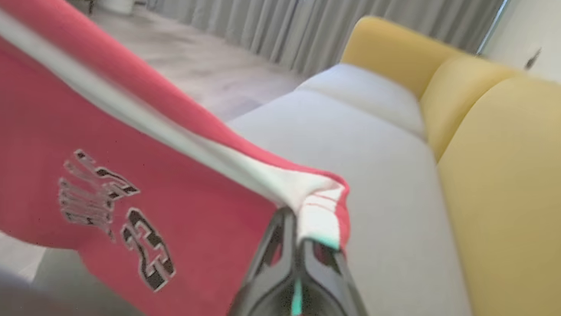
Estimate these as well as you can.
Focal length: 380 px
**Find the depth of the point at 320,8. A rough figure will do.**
About 327 cm

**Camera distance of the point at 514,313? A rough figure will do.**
About 47 cm

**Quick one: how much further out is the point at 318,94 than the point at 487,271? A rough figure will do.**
About 72 cm

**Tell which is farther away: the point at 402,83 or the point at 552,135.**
The point at 402,83

